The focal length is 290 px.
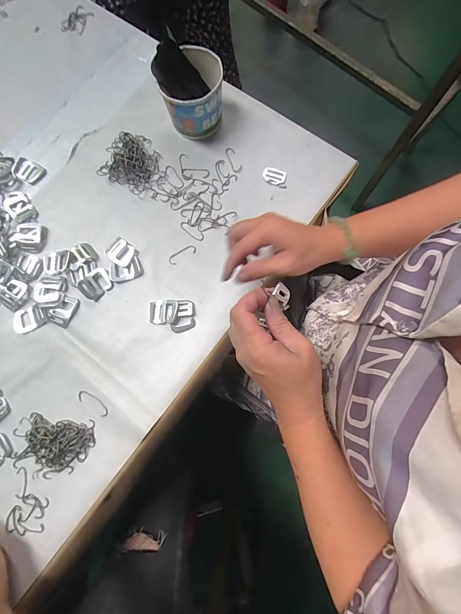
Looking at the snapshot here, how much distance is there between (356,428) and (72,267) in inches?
16.20

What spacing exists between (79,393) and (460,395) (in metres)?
0.41

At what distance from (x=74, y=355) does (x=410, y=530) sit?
1.318 ft

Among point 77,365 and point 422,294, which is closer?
point 422,294

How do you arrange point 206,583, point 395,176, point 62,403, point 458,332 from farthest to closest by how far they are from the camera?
point 395,176, point 206,583, point 62,403, point 458,332

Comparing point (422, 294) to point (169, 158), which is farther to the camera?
point (169, 158)

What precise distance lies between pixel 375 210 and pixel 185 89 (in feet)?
1.08

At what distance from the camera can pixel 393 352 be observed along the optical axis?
0.697 feet

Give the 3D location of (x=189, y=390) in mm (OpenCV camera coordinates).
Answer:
(-56, 114, 394)

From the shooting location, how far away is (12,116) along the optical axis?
0.47 metres

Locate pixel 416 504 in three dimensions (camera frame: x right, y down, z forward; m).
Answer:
(0.102, 0.109, 0.159)

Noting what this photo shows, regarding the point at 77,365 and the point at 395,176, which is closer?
the point at 77,365

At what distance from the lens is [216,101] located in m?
0.41

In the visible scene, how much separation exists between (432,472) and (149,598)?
53.8 cm

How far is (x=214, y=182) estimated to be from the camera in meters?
0.44

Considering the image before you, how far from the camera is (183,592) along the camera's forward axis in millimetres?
481

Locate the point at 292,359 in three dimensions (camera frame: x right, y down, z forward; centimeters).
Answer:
(5.2, 4.4, 24.3)

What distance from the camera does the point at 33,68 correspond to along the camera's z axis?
480mm

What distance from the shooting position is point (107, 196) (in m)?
0.44

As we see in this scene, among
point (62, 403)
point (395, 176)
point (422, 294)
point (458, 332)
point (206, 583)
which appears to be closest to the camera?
point (458, 332)

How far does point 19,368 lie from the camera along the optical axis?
1.320 ft

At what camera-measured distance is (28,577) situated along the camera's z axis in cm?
35.6

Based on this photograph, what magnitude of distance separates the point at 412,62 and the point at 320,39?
631mm
